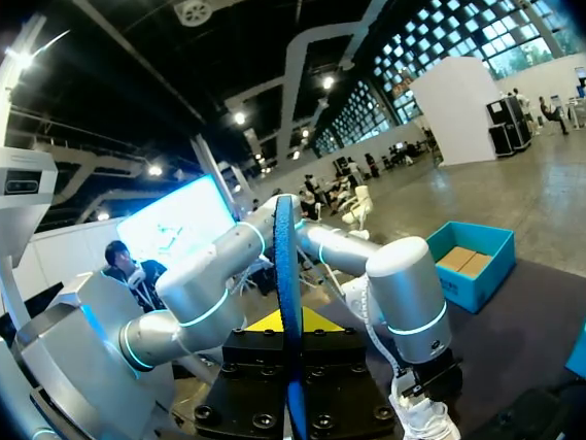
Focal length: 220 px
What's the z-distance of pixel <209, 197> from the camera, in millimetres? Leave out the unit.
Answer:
1858
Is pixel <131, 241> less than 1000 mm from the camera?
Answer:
no
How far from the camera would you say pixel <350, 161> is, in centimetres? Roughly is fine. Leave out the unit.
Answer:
695
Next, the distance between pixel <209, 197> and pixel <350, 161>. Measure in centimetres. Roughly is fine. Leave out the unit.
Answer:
602
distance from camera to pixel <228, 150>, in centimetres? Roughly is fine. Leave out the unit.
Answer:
659
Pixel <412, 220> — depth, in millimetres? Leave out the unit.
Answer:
3431
